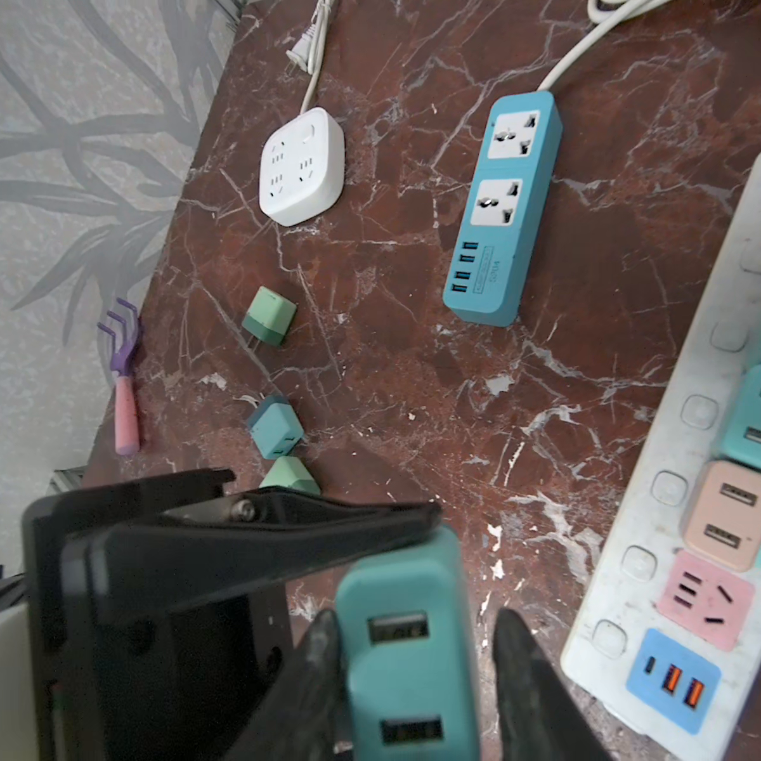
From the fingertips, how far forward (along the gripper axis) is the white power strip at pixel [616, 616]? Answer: About 95 mm.
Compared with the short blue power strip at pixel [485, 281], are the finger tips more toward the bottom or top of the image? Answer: The finger tips are closer to the bottom edge than the short blue power strip at pixel [485, 281].
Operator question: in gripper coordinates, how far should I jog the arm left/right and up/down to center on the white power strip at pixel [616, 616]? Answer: In the gripper frame, pointing the fingers straight at the white power strip at pixel [616, 616] calls for a shift of 115 mm right and 128 mm down.
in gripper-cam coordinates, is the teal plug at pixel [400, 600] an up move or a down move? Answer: It has to go up to point at the teal plug at pixel [400, 600].
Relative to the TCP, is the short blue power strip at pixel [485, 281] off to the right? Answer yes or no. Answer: Yes.
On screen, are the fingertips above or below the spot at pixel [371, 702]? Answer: In the picture, the fingertips are above the spot at pixel [371, 702].
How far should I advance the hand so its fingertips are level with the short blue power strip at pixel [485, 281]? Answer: Something like 247 mm.
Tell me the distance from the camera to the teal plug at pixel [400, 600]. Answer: Depth: 86 mm.
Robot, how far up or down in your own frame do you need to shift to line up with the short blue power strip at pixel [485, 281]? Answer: 9 mm up in the wrist view.
